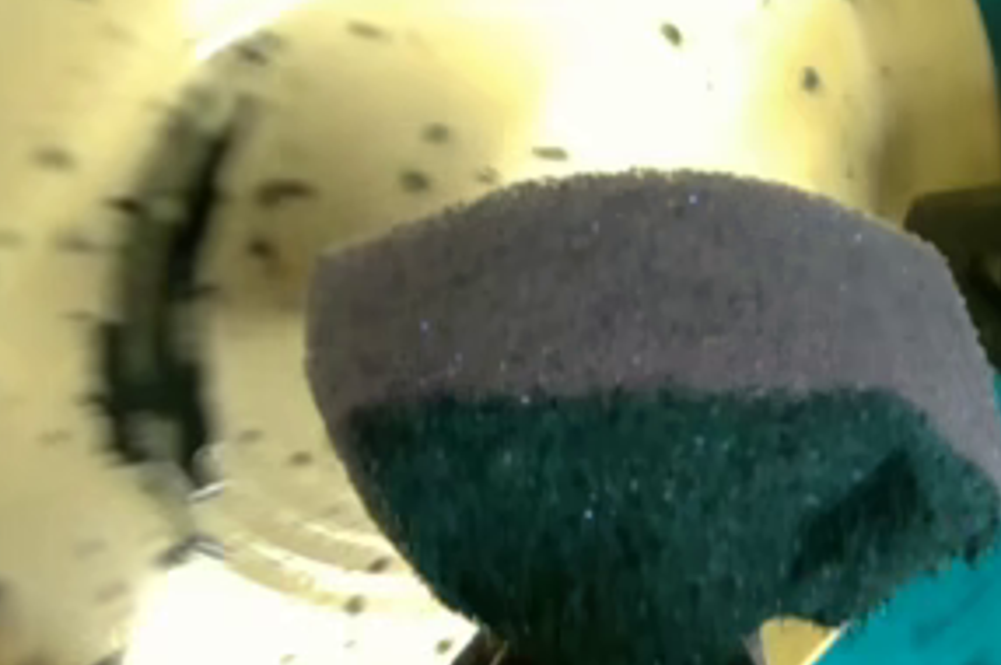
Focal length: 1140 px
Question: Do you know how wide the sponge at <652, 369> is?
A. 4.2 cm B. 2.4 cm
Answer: A

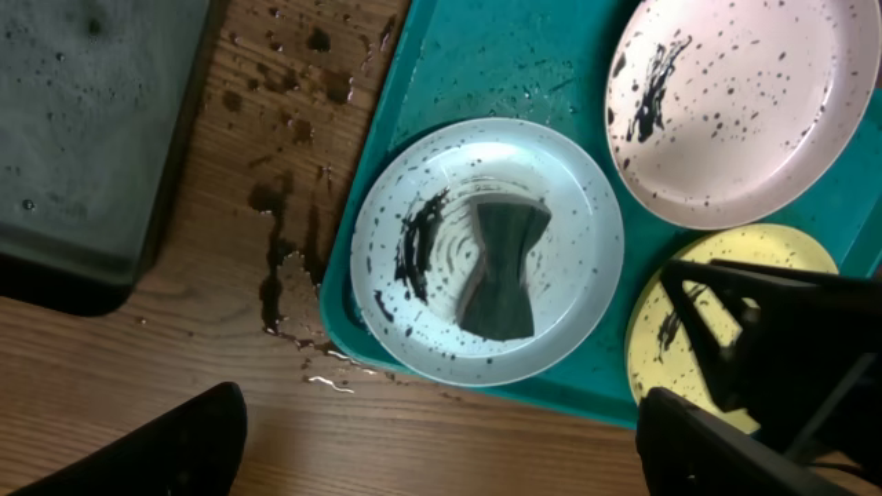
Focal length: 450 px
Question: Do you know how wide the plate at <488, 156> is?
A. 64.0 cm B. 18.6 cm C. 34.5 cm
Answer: B

